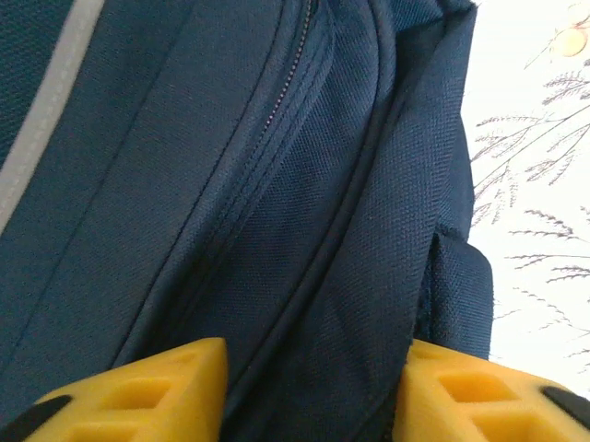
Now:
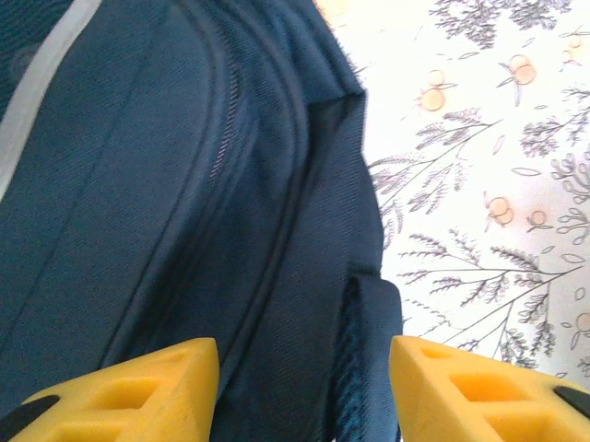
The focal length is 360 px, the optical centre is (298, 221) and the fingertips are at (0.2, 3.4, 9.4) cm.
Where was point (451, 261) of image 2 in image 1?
[578, 245]
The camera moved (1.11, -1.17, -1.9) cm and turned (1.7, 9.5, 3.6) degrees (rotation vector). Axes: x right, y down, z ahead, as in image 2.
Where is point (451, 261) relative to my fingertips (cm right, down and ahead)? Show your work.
Same point in image 1: (578, 245)
Lens distortion: small
Without the rotation = (578, 245) rotated by (-1.7, -9.5, -3.6) degrees = (494, 239)
Parallax in x = 494 − 451 = 43 px
Pixels from centre = 494 − 298 = 196 px
Depth = (focal length × move right − pixels from centre × move ahead) ÷ parallax = (360 × 1.11 − 196 × (-1.9)) ÷ 43 = (399.6 − (-372.4)) ÷ 43 = 772 ÷ 43 = 18.0 cm
Right of the camera = (x − centre x) × depth ÷ focal length = (451 − 298) × 18.0 ÷ 360 = 7.7 cm
Down from the camera = (y − centre y) × depth ÷ focal length = (261 − 221) × 18.0 ÷ 360 = 2.0 cm
From the fingertips = (right, down, depth) − fingertips = (7.7, 2.0, 18.0) − (0.2, 3.4, 9.4) = (7.5, -1.4, 8.6) cm
Between the fingers? no
